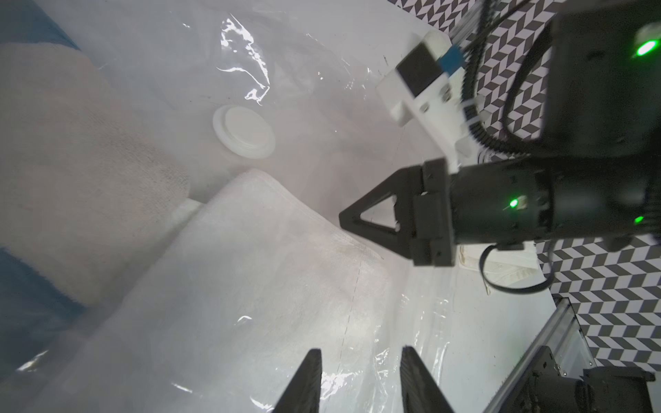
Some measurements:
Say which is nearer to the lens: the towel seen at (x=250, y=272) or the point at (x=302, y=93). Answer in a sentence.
The towel seen at (x=250, y=272) is closer to the camera.
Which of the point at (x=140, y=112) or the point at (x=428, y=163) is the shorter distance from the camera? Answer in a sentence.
The closer one is the point at (x=428, y=163).
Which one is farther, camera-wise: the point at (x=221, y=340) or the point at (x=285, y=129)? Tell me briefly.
The point at (x=285, y=129), I'd say.
